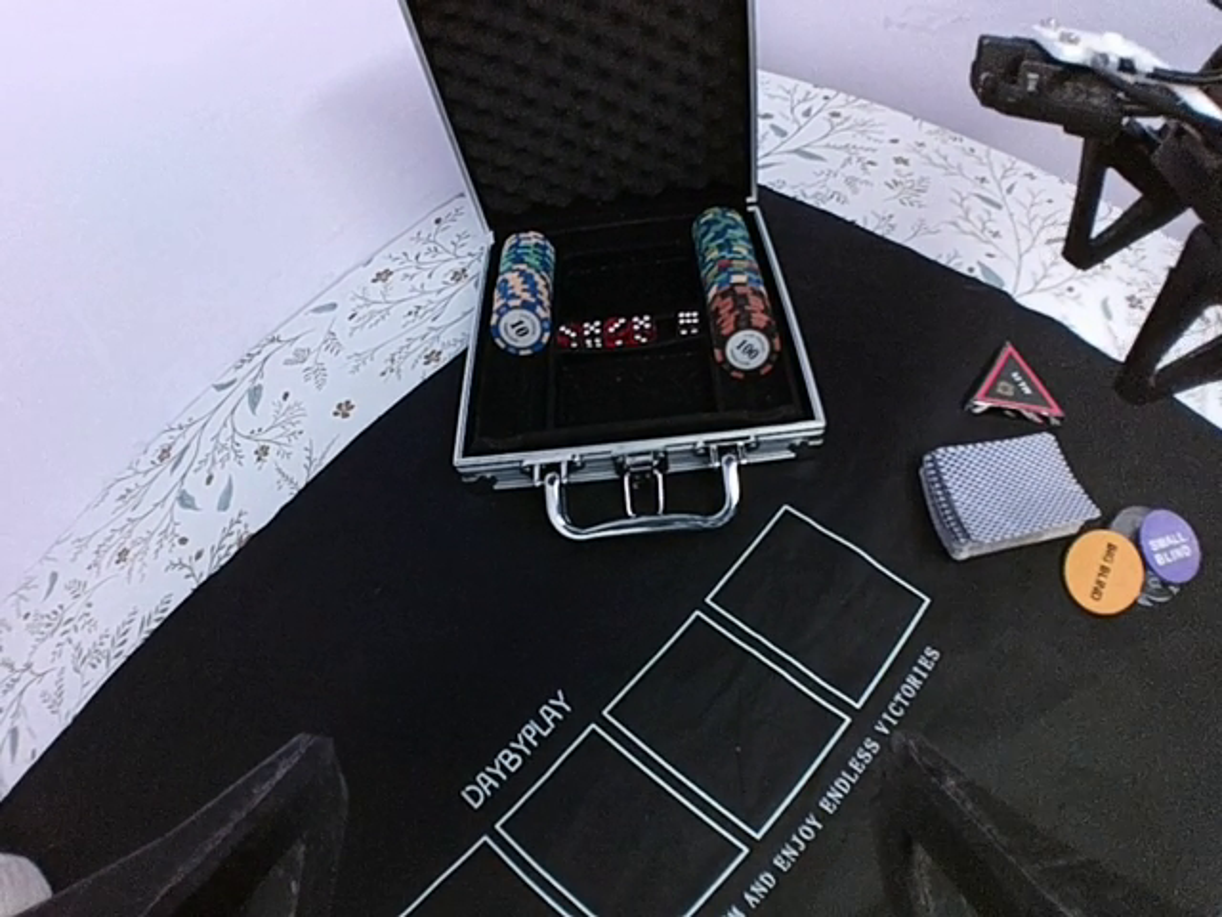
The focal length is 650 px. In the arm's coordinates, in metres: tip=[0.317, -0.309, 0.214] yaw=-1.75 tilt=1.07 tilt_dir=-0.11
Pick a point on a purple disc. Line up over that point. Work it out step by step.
Purple disc: pixel (1169, 539)
Going straight down, the gripper lands at: (665, 829)
Error right in the image ≈ 0.301 m
Error up in the image ≈ 0.107 m
Image right, in the arm's axes = (cos(yaw), sin(yaw)) = (cos(-1.75), sin(-1.75)) = (-0.178, -0.984)
Image up, in the arm's axes = (-sin(yaw), cos(yaw)) = (0.984, -0.178)
Move = error right × image right + error up × image up = 0.301 × (-0.178, -0.984) + 0.107 × (0.984, -0.178) = (0.052, -0.315) m
Goal = tip + move = (0.317, -0.309) + (0.052, -0.315) = (0.369, -0.624) m
Distance to move = √(0.052² + (-0.315)²) = 0.319 m
Lined up before moving (within 0.02 m)? 0.319 ≥ 0.02, so no
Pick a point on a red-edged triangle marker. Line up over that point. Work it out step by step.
Red-edged triangle marker: pixel (1012, 390)
Going straight down, the gripper lands at: (665, 829)
Error right in the image ≈ 0.231 m
Error up in the image ≈ 0.225 m
Image right, in the arm's axes = (cos(yaw), sin(yaw)) = (cos(-1.75), sin(-1.75)) = (-0.178, -0.984)
Image up, in the arm's axes = (-sin(yaw), cos(yaw)) = (0.984, -0.178)
Move = error right × image right + error up × image up = 0.231 × (-0.178, -0.984) + 0.225 × (0.984, -0.178) = (0.180, -0.267) m
Goal = tip + move = (0.317, -0.309) + (0.180, -0.267) = (0.497, -0.576) m
Distance to move = √(0.180² + (-0.267)²) = 0.322 m
Lined up before moving (within 0.02 m)? 0.322 ≥ 0.02, so no
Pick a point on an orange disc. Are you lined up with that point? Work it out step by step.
Orange disc: pixel (1104, 572)
Going straight down, the gripper lands at: (665, 829)
Error right in the image ≈ 0.249 m
Error up in the image ≈ 0.098 m
Image right, in the arm's axes = (cos(yaw), sin(yaw)) = (cos(-1.75), sin(-1.75)) = (-0.178, -0.984)
Image up, in the arm's axes = (-sin(yaw), cos(yaw)) = (0.984, -0.178)
Move = error right × image right + error up × image up = 0.249 × (-0.178, -0.984) + 0.098 × (0.984, -0.178) = (0.052, -0.262) m
Goal = tip + move = (0.317, -0.309) + (0.052, -0.262) = (0.369, -0.571) m
Distance to move = √(0.052² + (-0.262)²) = 0.267 m
Lined up (within 0.02 m)? 0.267 ≥ 0.02, so no
